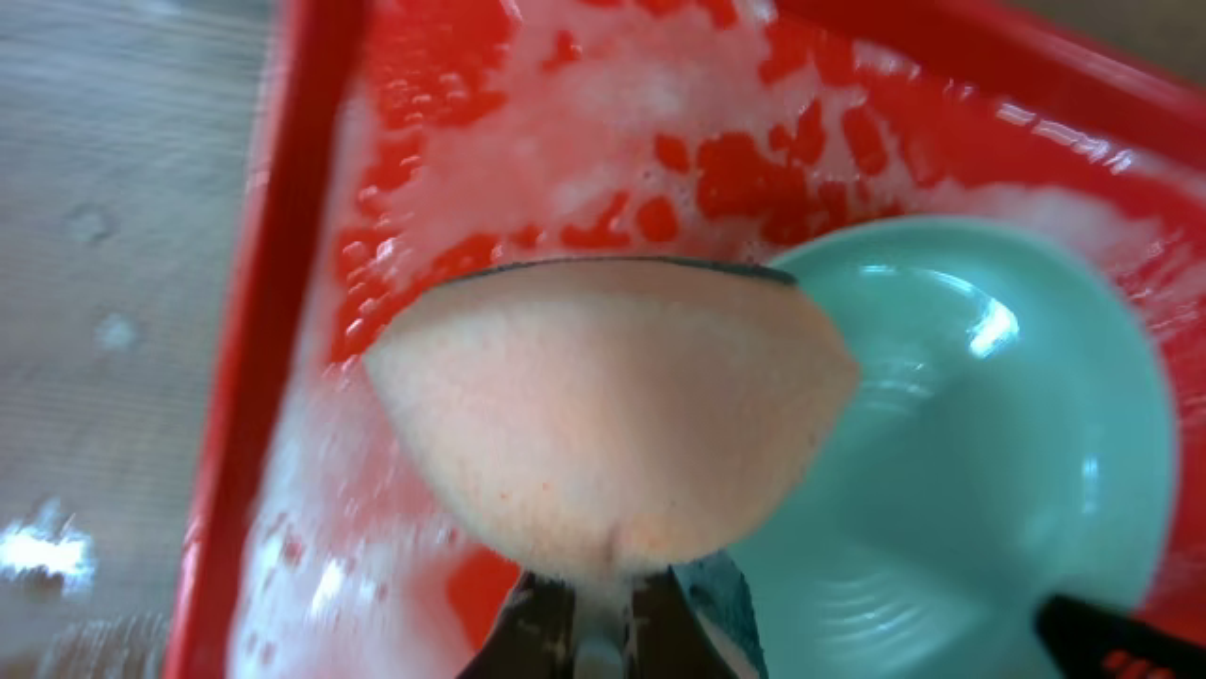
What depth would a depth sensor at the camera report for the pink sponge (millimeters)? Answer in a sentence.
The camera is separated from the pink sponge by 77 mm.
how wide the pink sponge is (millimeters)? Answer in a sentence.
The width across the pink sponge works out to 43 mm.
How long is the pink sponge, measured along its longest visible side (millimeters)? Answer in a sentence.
Along its longest axis, the pink sponge measures 63 mm.
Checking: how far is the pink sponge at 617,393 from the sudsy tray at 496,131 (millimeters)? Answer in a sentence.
The pink sponge at 617,393 and the sudsy tray at 496,131 sit about 97 mm from each other.
